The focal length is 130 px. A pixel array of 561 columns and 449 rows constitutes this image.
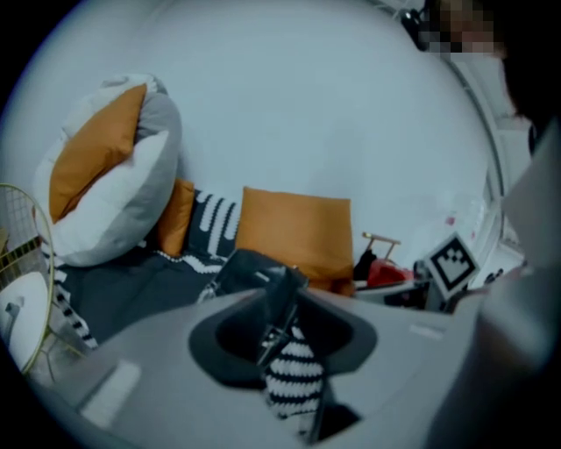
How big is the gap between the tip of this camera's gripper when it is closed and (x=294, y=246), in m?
0.39

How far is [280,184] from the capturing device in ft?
2.00

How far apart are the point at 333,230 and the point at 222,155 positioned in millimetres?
620

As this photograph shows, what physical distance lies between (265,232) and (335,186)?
1.357ft

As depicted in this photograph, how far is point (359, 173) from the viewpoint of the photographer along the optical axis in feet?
1.94

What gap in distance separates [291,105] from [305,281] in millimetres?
727

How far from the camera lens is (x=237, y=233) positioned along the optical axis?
523 mm

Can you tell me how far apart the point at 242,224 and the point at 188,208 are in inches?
10.44

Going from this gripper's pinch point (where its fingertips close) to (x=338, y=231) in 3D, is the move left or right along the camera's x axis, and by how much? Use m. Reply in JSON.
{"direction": "right", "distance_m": 0.240}

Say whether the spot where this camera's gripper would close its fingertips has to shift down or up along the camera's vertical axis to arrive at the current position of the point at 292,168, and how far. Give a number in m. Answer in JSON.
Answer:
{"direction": "up", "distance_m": 0.317}

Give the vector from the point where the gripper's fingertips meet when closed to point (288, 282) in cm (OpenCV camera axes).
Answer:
(1.1, 10.4, 23.2)

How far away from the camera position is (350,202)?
629mm

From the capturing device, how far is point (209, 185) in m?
0.61

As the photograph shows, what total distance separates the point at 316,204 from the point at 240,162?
0.40 m

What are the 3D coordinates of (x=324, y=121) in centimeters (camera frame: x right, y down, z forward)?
(20.1, -48.9, 51.2)

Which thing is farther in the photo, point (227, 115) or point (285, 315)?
point (227, 115)

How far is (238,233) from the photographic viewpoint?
20.39 inches

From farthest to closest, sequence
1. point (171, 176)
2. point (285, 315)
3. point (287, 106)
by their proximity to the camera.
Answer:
point (287, 106)
point (171, 176)
point (285, 315)

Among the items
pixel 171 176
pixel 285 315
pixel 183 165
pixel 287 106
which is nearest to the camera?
pixel 285 315

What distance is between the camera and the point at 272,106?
48.9 centimetres

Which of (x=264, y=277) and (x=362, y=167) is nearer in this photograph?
(x=264, y=277)

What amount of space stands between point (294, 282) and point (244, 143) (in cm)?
61.2

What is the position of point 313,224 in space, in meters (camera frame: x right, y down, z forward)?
(0.128, -0.004, 0.530)

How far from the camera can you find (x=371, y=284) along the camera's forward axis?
1.436ft

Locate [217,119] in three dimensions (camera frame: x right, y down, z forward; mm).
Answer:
(-307, -506, 498)

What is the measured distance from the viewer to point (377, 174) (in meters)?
0.59
